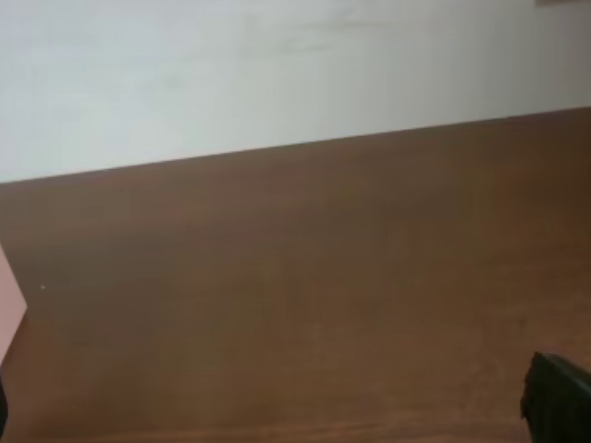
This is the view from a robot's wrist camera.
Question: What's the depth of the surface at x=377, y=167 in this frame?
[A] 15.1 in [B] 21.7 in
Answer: B

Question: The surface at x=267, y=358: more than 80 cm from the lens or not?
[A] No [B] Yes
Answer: A

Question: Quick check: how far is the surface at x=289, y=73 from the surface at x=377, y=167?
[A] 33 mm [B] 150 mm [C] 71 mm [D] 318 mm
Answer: B

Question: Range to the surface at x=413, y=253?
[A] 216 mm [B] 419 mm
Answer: B

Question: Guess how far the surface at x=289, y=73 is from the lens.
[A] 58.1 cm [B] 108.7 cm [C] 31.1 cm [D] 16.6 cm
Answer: A

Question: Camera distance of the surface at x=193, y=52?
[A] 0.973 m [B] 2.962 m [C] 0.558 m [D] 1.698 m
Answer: C

